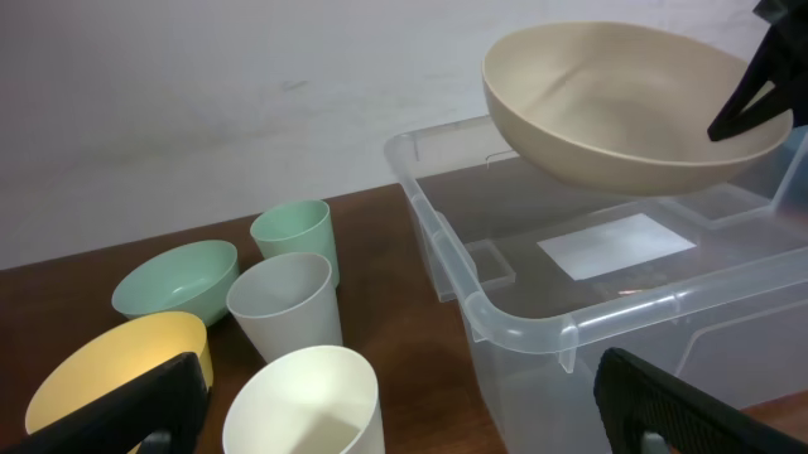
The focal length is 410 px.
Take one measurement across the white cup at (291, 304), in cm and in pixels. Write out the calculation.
Physical size ≈ 6.9 cm
Edge pixels: (237, 318), (335, 293)
Apparent size = √((335 - 237)² + (318 - 293)²) = 101 px
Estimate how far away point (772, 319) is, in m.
0.197
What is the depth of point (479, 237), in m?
0.442
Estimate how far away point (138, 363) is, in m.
0.336
